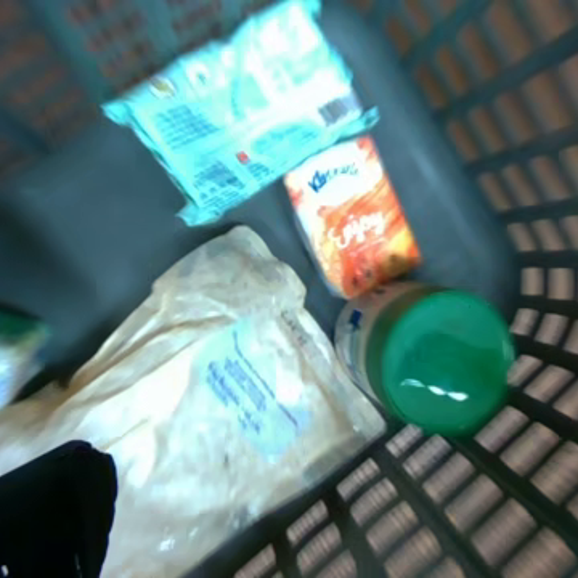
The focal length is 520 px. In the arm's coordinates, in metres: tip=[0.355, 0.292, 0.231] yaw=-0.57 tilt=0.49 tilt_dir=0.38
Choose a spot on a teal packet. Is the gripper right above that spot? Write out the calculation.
Teal packet: at (248, 105)
Going straight down, the gripper lands at: (249, 336)
Offset right in the image ≈ 0.000 m
Offset up in the image ≈ 0.117 m
Image right, in the arm's axes = (cos(yaw), sin(yaw)) = (cos(-0.57), sin(-0.57)) = (0.842, -0.540)
Image up, in the arm's axes = (-sin(yaw), cos(yaw)) = (0.540, 0.842)
Move = offset right · image right + offset up · image up = 0.000 · (0.842, -0.540) + 0.117 · (0.540, 0.842) = (0.063, 0.099) m
Target = tip + move = (0.355, 0.292) + (0.063, 0.099) = (0.418, 0.391) m
Length of the move = √(0.063² + 0.099²) = 0.117 m
Lined up (within 0.02 m)? 0.117 ≥ 0.02, so no
